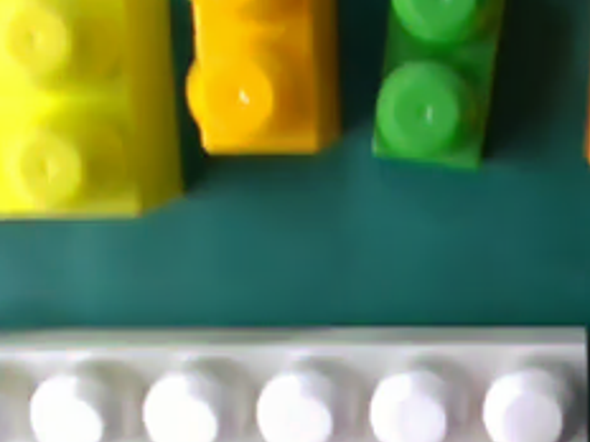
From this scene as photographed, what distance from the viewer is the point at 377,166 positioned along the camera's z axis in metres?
0.352

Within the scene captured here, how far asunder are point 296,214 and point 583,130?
9.2 cm

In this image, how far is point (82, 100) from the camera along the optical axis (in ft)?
1.057

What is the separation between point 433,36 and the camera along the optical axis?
12.00 inches

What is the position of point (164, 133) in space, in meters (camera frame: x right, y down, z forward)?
(-0.037, -0.025, 0.346)

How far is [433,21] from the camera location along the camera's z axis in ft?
0.990

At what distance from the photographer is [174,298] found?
372mm

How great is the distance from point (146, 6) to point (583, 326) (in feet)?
0.520

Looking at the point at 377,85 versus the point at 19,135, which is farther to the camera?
the point at 377,85

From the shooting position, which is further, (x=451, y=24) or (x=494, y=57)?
(x=494, y=57)

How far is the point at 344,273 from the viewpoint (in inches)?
14.14

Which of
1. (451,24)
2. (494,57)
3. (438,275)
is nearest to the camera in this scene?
(451,24)

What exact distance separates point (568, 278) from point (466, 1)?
9.6cm

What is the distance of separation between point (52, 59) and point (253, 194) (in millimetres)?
79

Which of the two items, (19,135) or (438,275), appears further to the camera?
(438,275)

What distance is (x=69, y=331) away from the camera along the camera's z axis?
0.377 metres

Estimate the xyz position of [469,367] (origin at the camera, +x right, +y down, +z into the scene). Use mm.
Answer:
(49, 42, 327)

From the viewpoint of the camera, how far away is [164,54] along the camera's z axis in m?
0.347

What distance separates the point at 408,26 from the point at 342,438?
118 millimetres

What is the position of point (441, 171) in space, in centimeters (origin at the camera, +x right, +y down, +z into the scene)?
(4.4, -1.5, 34.7)

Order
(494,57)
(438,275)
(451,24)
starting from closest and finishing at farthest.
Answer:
(451,24) → (494,57) → (438,275)

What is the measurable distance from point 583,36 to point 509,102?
0.029 m

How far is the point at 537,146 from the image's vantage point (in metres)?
0.340
